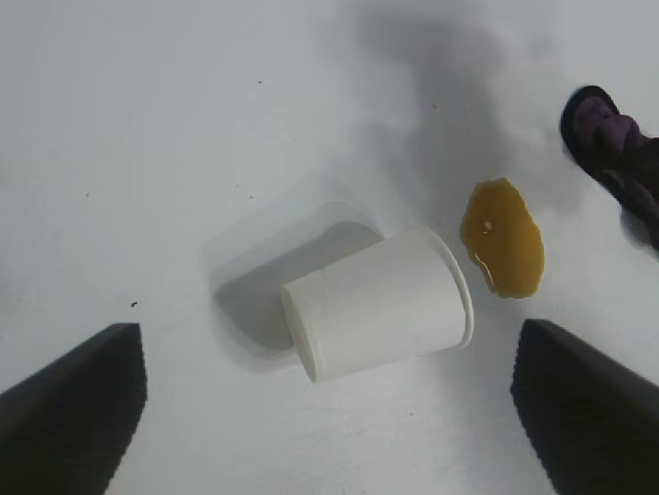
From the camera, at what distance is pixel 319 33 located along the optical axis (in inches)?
12.17

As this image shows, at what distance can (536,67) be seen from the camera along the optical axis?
0.38 metres

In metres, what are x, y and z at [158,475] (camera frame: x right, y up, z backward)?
(-0.087, -0.118, -0.260)

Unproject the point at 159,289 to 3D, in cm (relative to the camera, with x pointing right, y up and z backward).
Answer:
(-8.8, -2.8, -26.6)

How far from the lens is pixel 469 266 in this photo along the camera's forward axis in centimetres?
34.5

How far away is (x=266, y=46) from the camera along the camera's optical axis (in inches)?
11.62

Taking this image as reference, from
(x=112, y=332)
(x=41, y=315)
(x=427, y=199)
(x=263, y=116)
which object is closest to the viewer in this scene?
(x=112, y=332)

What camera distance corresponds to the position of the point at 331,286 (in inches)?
9.94

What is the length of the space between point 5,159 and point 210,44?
11.3cm

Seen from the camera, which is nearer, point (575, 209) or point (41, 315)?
point (41, 315)

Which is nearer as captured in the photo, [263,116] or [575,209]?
[263,116]

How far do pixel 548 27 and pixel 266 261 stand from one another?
0.27m

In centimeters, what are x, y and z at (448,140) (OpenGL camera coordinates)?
(7.2, 5.9, -34.3)

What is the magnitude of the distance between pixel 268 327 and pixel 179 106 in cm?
12.4

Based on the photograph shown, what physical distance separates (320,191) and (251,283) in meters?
0.07

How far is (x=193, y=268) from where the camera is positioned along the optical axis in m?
0.27

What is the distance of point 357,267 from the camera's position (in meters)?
0.26

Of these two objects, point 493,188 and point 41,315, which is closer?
point 41,315

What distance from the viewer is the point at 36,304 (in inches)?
9.58

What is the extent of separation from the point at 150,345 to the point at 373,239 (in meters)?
0.14

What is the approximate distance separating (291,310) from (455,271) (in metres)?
0.08

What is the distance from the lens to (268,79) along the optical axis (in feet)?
0.97

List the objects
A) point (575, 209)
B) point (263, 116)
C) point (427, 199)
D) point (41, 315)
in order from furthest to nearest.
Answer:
point (575, 209), point (427, 199), point (263, 116), point (41, 315)
